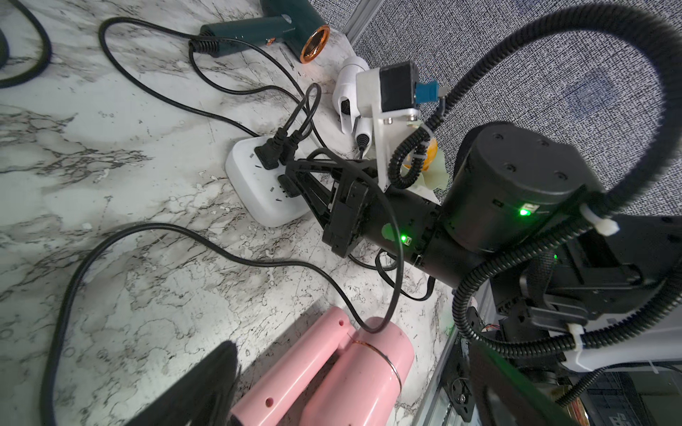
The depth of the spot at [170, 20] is 297 millimeters.
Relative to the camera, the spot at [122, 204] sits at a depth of 194 millimeters.
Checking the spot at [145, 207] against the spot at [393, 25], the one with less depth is the spot at [145, 207].
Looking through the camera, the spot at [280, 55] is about 416 millimeters away.
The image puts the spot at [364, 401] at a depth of 196 millimeters.
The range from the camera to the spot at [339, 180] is 198 millimeters.
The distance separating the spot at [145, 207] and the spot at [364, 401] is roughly 240 millimeters.
